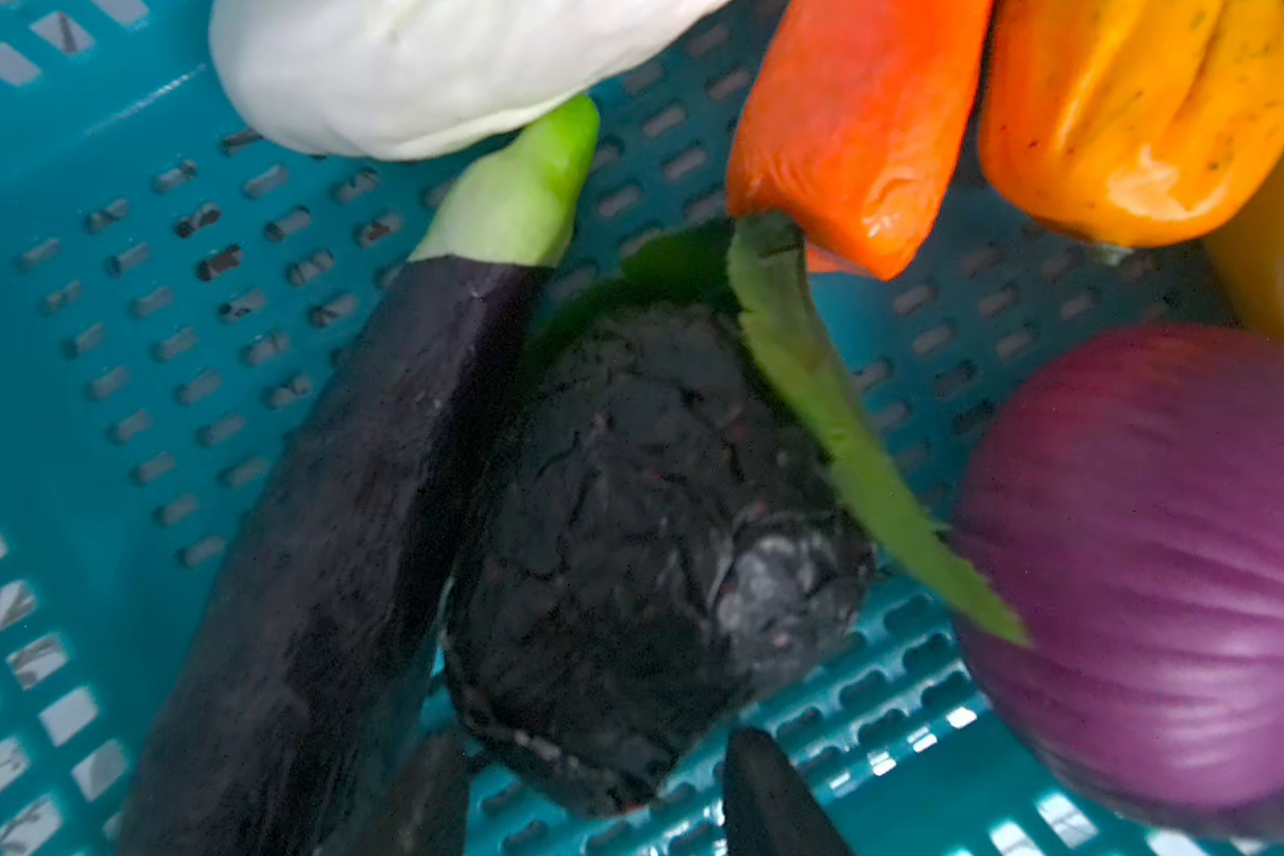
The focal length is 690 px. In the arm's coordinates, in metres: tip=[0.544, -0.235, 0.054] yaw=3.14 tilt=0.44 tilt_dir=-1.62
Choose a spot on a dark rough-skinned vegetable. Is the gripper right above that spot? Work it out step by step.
Dark rough-skinned vegetable: pixel (627, 530)
Where the gripper would land: (589, 771)
Error right in the picture ~ 0.005 m
Error up in the picture ~ 0.031 m
Picture right, in the arm's axes = (cos(yaw), sin(yaw)) = (cos(3.14), sin(3.14)) = (-1.000, 0.002)
Picture up, in the arm's axes = (-sin(yaw), cos(yaw)) = (-0.002, -1.000)
Move = error right * picture right + error up * picture up = 0.005 * (-1.000, 0.002) + 0.031 * (-0.002, -1.000) = (-0.005, -0.031) m
New position = tip + move = (0.544, -0.235) + (-0.005, -0.031) = (0.539, -0.266) m
Distance to move = sqrt((-0.005)**2 + (-0.031)**2) = 0.031 m
Lined up (within 0.02 m)? 0.031 >= 0.02, so no
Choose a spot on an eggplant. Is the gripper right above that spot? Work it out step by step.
Eggplant: pixel (325, 530)
Where the gripper would land: (589, 771)
Error right in the picture ~ -0.036 m
Error up in the picture ~ 0.030 m
Picture right, in the arm's axes = (cos(yaw), sin(yaw)) = (cos(3.14), sin(3.14)) = (-1.000, 0.002)
Picture up, in the arm's axes = (-sin(yaw), cos(yaw)) = (-0.002, -1.000)
Move = error right * picture right + error up * picture up = -0.036 * (-1.000, 0.002) + 0.030 * (-0.002, -1.000) = (0.036, -0.030) m
New position = tip + move = (0.544, -0.235) + (0.036, -0.030) = (0.580, -0.265) m
Distance to move = sqrt(0.036**2 + (-0.030)**2) = 0.047 m
Lined up (within 0.02 m)? 0.047 >= 0.02, so no
